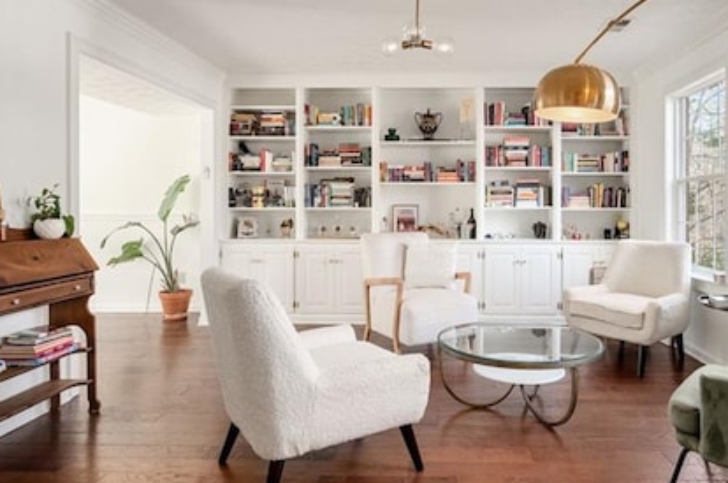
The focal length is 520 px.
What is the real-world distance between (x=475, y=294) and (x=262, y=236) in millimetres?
2322

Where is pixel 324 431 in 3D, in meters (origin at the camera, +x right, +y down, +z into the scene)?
(-0.14, 0.74, 2.11)

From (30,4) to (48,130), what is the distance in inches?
26.7

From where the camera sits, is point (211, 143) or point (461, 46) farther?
point (211, 143)

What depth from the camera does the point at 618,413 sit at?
111 inches

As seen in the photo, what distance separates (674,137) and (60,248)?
15.0 feet

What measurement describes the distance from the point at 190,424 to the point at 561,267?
3.56 m

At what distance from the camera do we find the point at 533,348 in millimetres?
2861

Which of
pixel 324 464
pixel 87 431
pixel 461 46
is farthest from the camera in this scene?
pixel 461 46

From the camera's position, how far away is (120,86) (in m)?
4.26

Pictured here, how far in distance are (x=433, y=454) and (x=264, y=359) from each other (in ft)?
3.37

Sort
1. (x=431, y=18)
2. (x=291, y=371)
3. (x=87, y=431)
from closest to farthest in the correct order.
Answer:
(x=291, y=371), (x=87, y=431), (x=431, y=18)

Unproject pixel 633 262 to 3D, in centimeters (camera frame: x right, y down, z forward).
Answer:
(217, 17, 395)

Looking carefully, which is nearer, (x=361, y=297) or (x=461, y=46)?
(x=461, y=46)

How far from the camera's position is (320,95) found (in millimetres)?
5516

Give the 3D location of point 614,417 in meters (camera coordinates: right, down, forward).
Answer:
(1.40, 0.98, 2.79)

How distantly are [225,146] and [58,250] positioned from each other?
8.69ft

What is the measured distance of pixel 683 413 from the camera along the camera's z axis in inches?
75.1

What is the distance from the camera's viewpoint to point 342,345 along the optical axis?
2.66m

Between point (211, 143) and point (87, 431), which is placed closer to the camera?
point (87, 431)

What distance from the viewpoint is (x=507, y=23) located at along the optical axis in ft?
11.8

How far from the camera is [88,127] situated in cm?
597

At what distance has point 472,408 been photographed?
117 inches
